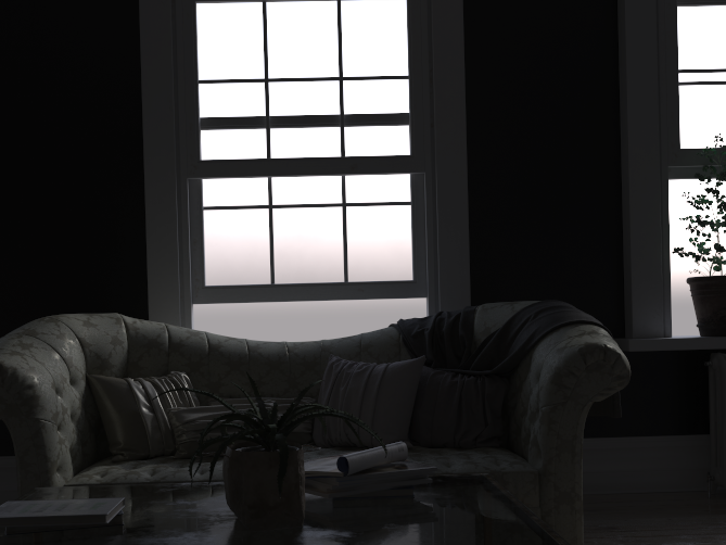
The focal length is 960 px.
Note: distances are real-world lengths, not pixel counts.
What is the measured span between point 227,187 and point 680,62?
2.73 metres

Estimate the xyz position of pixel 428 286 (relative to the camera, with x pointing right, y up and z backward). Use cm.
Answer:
(37, -8, -556)

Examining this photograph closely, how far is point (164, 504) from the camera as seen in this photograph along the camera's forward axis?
2.66 meters

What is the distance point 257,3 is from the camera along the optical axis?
5.61 metres

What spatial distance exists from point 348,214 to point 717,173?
85.5 inches

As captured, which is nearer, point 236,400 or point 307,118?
point 236,400

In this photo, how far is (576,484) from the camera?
13.1 feet

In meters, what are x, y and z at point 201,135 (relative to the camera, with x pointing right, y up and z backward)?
(-0.93, 0.79, -5.56)

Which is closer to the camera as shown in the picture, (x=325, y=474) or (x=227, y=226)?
(x=325, y=474)

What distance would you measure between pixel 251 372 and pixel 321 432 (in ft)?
1.74

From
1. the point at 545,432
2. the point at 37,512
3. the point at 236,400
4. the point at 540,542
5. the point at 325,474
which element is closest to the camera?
the point at 540,542

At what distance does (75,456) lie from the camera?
4.22 meters

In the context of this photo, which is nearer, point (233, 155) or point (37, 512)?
point (37, 512)

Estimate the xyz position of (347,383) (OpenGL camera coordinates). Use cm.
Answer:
(-7, -54, -464)

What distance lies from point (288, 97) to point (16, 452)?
264cm

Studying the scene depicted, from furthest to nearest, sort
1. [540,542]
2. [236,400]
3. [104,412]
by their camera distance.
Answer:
1. [236,400]
2. [104,412]
3. [540,542]

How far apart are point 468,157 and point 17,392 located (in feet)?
9.75

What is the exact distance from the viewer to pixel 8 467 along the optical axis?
5462 millimetres

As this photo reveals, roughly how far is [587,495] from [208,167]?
2.90m

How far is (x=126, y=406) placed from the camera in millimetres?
4427

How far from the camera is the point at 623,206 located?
226 inches

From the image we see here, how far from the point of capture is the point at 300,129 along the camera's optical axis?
18.3 ft

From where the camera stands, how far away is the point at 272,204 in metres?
5.61
